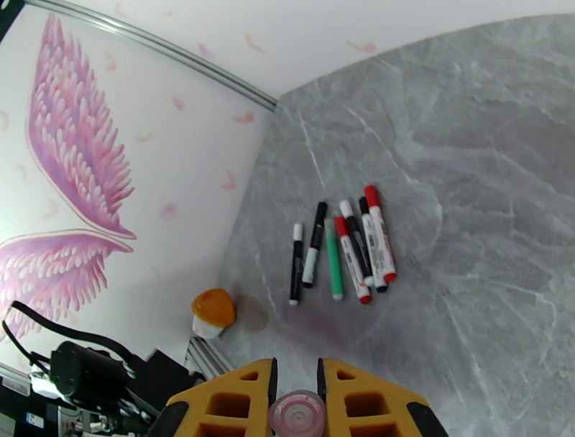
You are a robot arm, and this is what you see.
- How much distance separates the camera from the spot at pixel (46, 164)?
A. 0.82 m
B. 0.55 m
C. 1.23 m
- B
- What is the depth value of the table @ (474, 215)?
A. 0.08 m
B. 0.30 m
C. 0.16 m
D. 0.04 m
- B
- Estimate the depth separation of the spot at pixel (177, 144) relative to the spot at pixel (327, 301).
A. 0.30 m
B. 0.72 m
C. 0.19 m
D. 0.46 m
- A
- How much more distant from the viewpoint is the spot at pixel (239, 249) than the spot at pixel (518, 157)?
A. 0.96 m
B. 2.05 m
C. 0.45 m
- C
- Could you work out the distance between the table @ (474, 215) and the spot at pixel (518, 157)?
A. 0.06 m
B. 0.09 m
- B
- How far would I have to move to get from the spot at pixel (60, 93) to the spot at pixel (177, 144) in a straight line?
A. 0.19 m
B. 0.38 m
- B
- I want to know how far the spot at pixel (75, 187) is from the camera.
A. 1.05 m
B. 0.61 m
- B
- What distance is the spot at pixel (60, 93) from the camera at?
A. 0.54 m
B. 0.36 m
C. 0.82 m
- A
